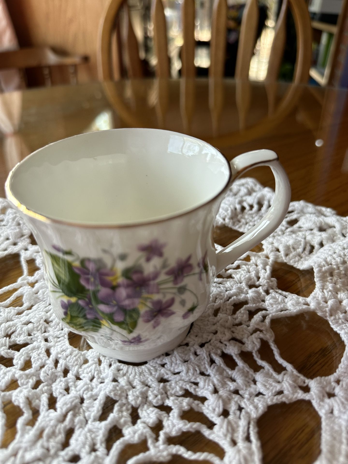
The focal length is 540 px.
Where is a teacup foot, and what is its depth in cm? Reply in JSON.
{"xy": [141, 351], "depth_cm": 20.3}
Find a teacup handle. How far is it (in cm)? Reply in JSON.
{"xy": [269, 215], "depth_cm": 21.6}
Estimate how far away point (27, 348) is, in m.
0.21
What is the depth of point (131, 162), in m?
0.24
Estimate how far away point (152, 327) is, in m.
0.19
